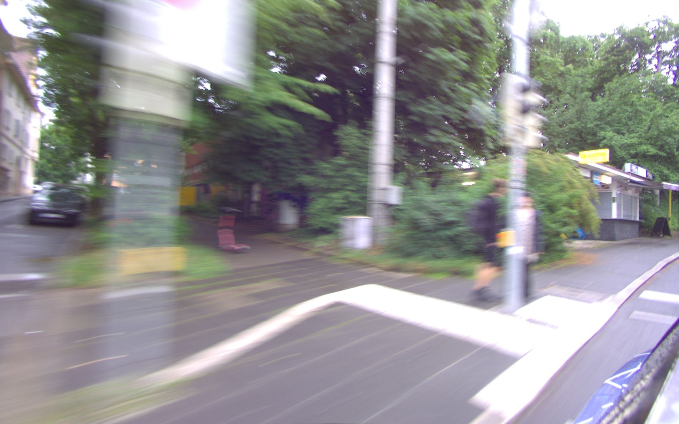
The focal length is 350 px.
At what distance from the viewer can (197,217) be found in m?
24.3

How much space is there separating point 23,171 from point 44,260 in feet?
150

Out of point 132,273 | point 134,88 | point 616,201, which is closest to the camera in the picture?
point 134,88

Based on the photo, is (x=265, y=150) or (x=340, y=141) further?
(x=265, y=150)

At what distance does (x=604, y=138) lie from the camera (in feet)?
69.2

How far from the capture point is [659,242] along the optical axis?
1477cm

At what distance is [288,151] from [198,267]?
7.17m

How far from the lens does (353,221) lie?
9456 mm

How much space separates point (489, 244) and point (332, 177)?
23.7 feet

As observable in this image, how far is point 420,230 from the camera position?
7.93m

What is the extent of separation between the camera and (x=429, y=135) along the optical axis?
1129 centimetres

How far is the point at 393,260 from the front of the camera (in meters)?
7.51

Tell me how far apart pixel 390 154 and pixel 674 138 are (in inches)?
678

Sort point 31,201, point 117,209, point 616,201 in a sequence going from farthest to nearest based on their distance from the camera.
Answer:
point 616,201, point 31,201, point 117,209

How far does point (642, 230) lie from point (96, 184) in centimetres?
2362

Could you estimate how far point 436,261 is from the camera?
7.32m

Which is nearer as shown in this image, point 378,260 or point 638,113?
point 378,260

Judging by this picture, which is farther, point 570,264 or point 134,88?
point 570,264

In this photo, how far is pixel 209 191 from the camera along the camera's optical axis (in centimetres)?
3486

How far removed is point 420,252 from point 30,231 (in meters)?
13.2

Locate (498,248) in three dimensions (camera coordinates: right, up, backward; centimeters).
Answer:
(245, -59, -524)

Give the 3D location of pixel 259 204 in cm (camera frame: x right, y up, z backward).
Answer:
(-475, 20, -2215)

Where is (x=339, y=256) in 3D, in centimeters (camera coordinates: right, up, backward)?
(12, -120, -893)
